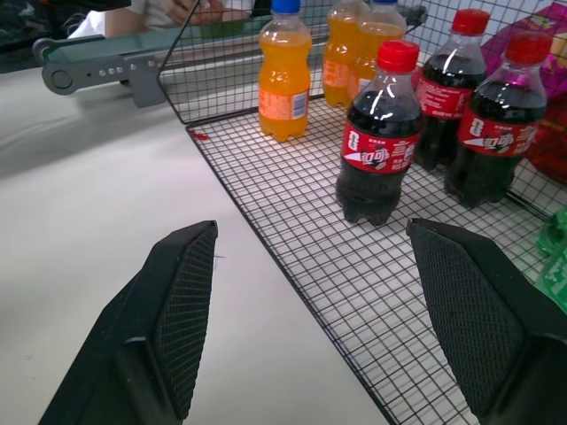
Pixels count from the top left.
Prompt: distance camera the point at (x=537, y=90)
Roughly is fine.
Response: about 283 mm

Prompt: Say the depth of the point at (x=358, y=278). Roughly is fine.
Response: about 292 mm

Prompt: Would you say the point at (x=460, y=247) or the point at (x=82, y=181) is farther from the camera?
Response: the point at (x=82, y=181)

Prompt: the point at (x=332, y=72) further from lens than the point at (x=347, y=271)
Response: yes

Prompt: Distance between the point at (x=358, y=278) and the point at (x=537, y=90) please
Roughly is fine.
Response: about 211 mm

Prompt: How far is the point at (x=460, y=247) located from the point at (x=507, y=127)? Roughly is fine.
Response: about 276 mm

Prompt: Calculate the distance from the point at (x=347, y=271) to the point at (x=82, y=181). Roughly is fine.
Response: about 294 mm

